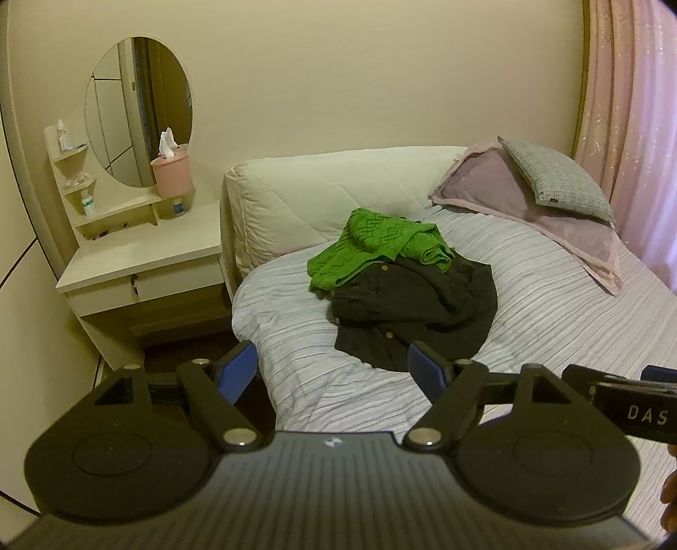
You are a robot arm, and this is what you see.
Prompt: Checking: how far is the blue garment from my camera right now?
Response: not in this picture

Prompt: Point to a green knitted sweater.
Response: (372, 241)

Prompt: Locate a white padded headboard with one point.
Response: (321, 186)

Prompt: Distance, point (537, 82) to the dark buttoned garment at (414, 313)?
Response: 144.7cm

